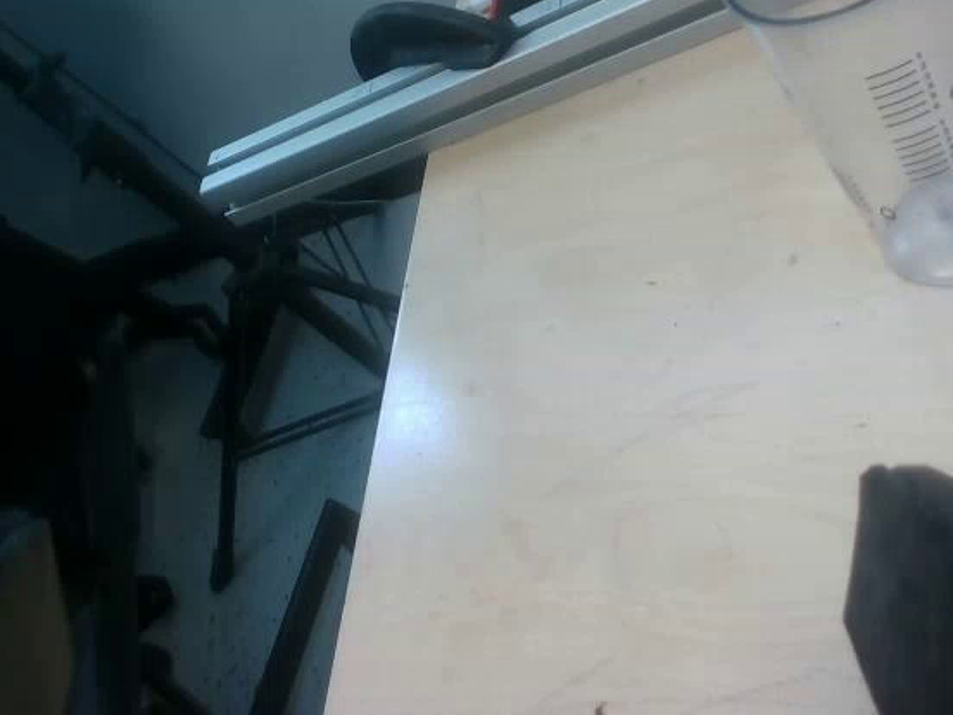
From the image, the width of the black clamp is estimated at 2.5 centimetres.
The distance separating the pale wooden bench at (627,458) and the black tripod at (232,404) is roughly 142.6 centimetres.
